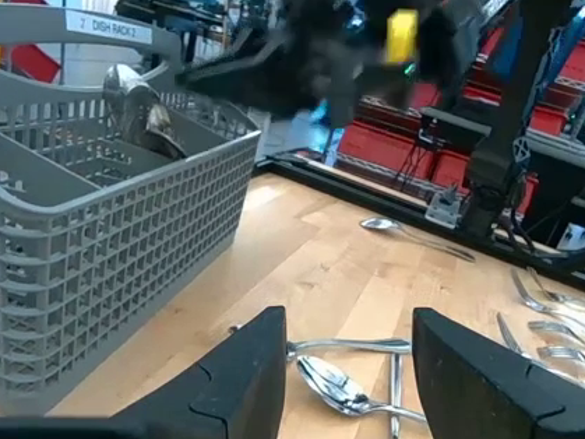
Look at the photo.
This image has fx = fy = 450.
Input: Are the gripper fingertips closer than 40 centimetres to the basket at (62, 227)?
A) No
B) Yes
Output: B
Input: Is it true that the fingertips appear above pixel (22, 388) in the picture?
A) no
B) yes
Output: B
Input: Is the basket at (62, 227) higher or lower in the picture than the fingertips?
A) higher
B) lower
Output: A
